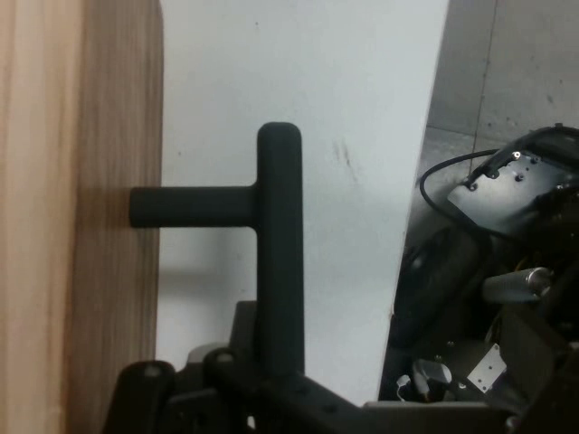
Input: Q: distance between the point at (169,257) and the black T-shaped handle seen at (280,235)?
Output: ~0.113 m.
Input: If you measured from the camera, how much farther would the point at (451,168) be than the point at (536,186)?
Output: ~0.123 m.
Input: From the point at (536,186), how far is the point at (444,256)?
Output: ~0.154 m.
